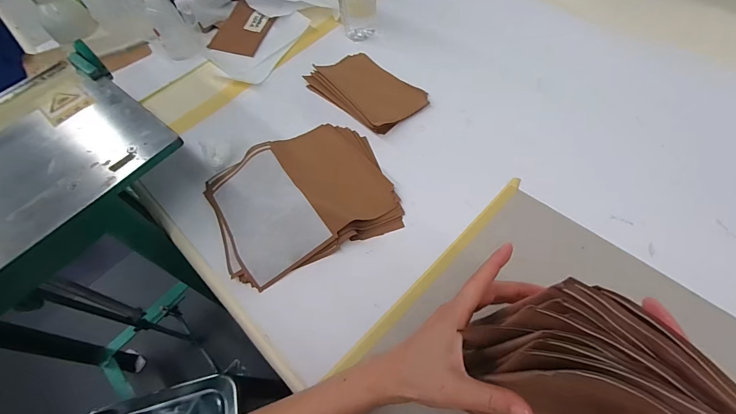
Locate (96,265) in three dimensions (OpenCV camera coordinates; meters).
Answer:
(-0.699, 0.150, 0.914)

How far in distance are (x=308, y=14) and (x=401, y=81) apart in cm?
28.9

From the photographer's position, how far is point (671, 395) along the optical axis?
0.207 meters

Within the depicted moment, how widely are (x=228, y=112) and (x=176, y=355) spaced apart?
3.473 feet

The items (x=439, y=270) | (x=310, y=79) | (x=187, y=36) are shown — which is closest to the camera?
(x=439, y=270)

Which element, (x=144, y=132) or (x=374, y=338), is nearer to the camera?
(x=374, y=338)

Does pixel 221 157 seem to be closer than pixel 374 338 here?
No

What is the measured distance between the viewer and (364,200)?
491 millimetres

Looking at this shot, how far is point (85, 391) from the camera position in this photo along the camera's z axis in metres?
1.265

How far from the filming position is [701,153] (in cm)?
49.0

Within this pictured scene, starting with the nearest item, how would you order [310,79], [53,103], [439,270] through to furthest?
[439,270] < [53,103] < [310,79]

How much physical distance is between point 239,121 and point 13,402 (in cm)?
115.4

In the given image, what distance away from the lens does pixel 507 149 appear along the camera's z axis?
0.531m

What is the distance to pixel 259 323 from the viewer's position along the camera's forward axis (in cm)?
42.3

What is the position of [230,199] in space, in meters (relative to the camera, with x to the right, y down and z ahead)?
(-0.194, -0.010, 0.501)

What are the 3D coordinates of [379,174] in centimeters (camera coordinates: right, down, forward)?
(1.6, -4.7, 51.9)

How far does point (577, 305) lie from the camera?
0.227m

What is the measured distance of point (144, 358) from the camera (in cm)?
120.6

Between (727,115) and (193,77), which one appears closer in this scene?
(727,115)

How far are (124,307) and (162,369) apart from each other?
631mm

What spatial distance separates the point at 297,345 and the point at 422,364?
0.177m

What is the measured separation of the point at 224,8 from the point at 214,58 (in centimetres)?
15.3

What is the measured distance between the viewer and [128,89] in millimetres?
651
